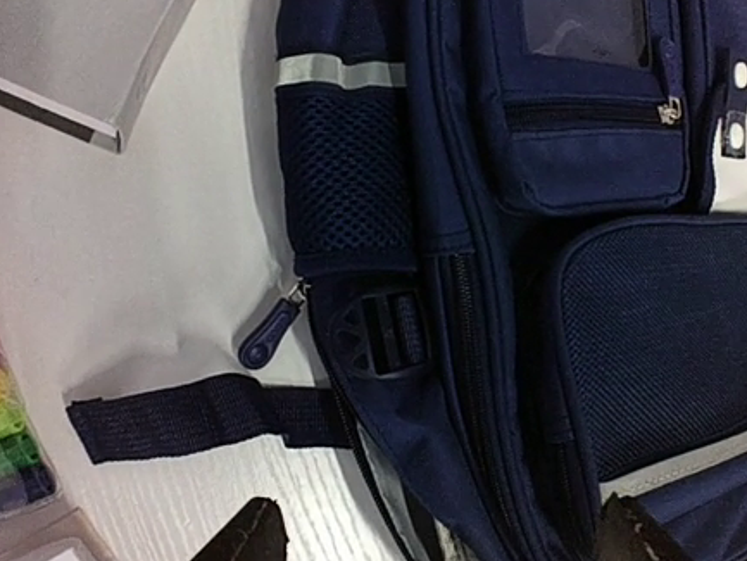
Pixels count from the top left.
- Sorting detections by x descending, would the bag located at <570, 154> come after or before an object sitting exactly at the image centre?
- Before.
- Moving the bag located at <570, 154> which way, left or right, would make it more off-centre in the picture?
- Right.
